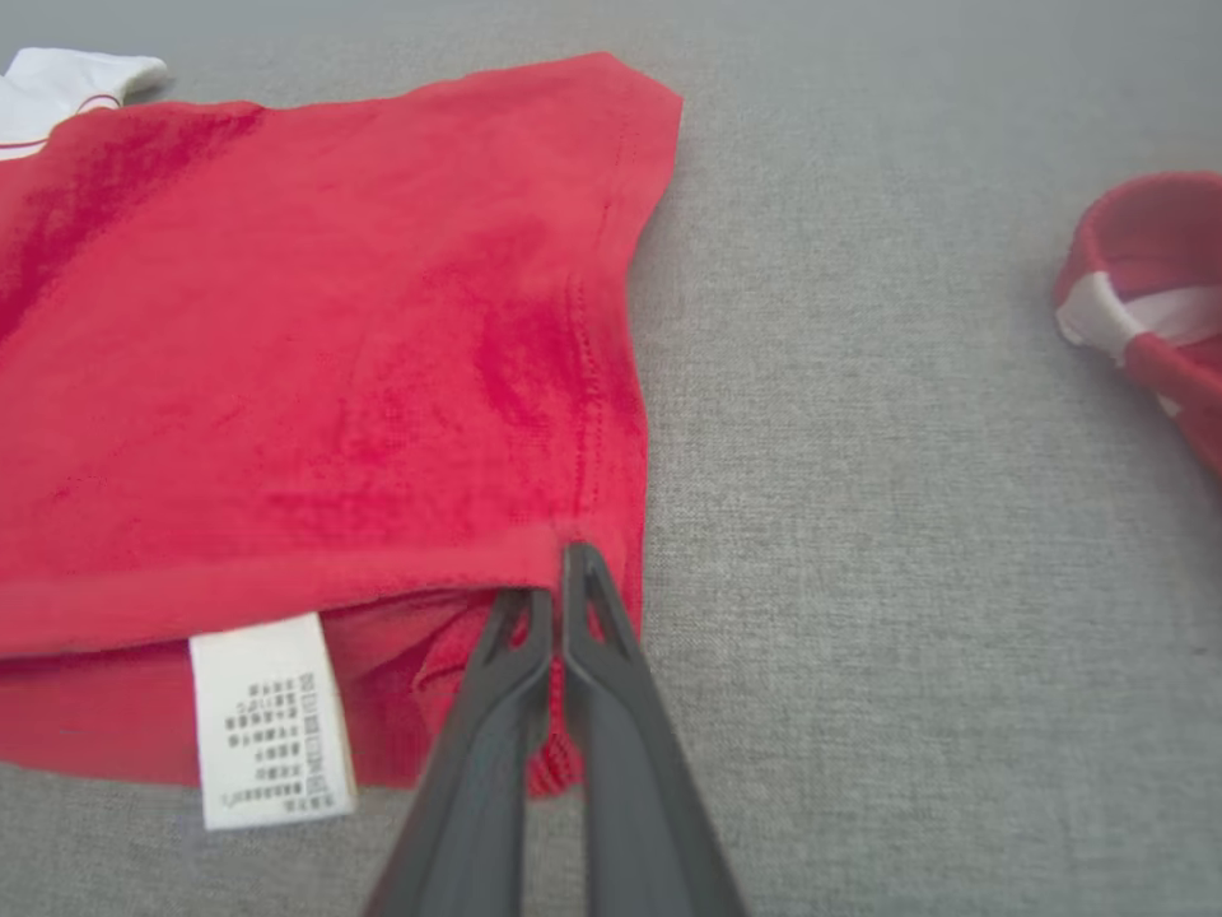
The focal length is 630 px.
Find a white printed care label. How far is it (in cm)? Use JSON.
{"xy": [271, 718], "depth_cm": 9.8}
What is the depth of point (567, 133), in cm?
20.3
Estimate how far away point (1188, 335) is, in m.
0.141
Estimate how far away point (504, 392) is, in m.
0.167
